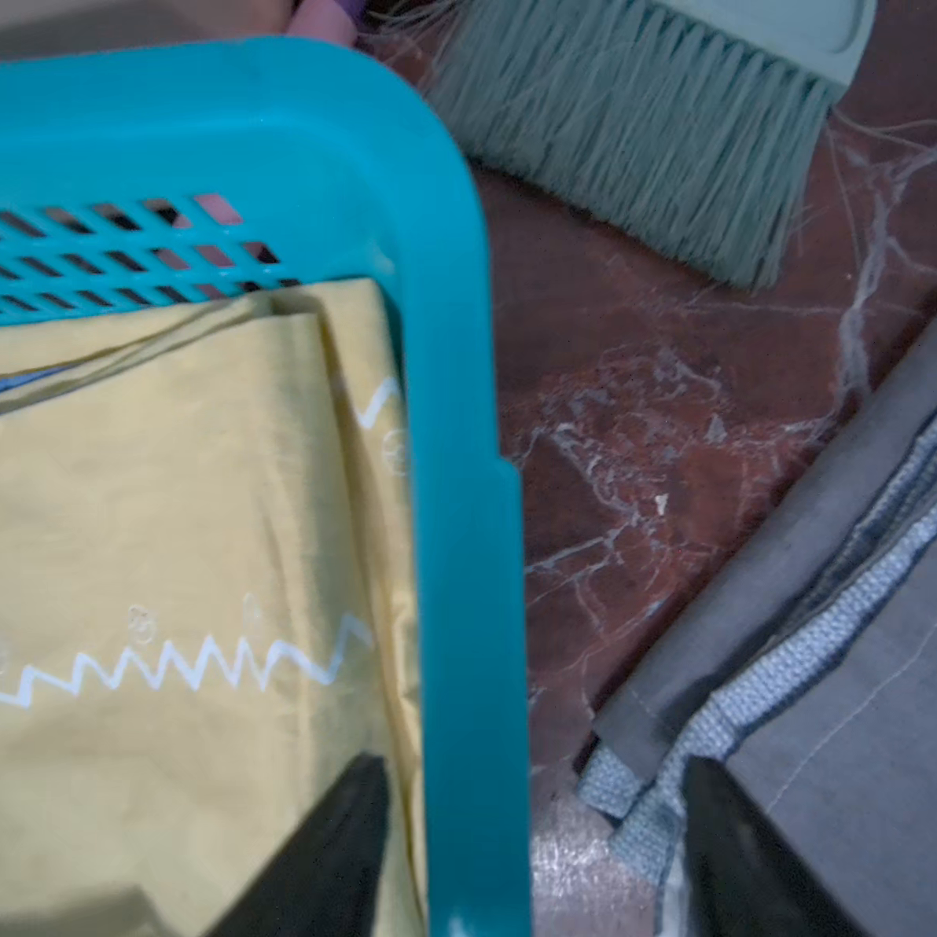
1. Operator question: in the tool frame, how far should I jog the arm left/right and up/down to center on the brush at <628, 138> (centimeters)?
2.9 cm right; 10.2 cm up
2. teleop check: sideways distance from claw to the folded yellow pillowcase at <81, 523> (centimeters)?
12.5 cm left
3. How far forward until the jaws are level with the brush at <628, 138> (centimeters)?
13.8 cm
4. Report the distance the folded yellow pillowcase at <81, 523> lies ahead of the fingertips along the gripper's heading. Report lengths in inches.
2.4 in
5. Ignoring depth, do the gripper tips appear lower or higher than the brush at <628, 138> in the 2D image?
lower
